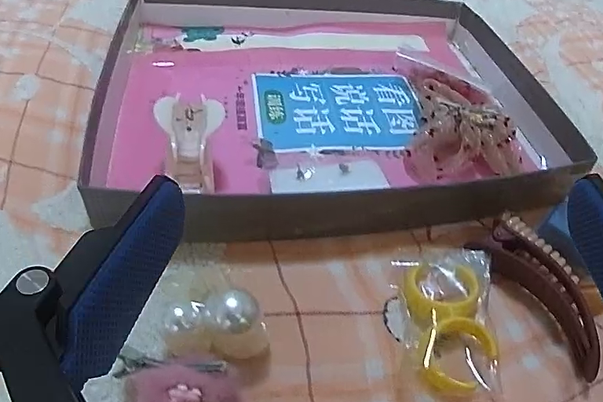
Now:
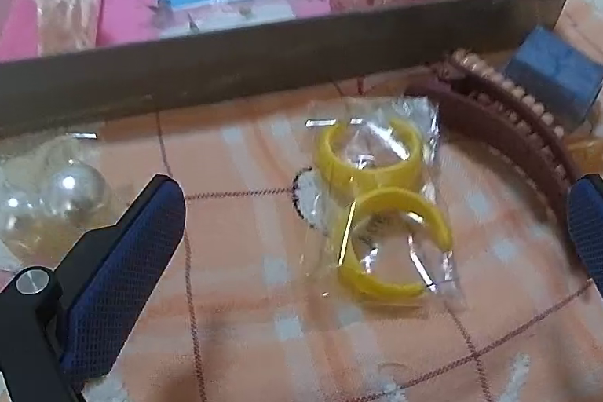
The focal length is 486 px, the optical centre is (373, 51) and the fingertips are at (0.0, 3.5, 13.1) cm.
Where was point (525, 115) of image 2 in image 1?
[552, 267]
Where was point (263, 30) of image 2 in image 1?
[364, 193]
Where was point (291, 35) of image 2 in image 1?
[384, 197]
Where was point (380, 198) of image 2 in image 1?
[451, 324]
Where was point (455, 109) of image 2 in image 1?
[502, 260]
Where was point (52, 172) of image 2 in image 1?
[217, 293]
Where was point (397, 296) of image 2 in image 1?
[459, 389]
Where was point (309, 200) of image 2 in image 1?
[396, 321]
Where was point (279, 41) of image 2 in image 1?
[375, 200]
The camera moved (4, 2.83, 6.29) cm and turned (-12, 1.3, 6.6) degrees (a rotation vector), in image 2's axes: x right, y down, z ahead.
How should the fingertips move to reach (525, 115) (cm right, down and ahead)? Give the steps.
In image 1: (552, 267)
Lens distortion: too large to triangulate
Estimated depth ≈ 17.4 cm
Right of the camera ≈ 5.7 cm
Down from the camera ≈ 2.4 cm
Offset = (right, down, depth) - fingertips = (5.7, 2.4, 17.4) - (0.0, 3.5, 13.1) = (5.7, -1.1, 4.3) cm
Between the fingers? no
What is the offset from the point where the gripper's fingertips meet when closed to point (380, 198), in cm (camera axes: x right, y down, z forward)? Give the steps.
In image 1: (451, 324)
Lens distortion: too large to triangulate
Estimated depth ≈ 14.9 cm
Right of the camera ≈ 0.2 cm
Down from the camera ≈ 4.7 cm
Offset = (right, down, depth) - fingertips = (0.2, 4.7, 14.9) - (0.0, 3.5, 13.1) = (0.2, 1.2, 1.8) cm
Between the fingers? maybe
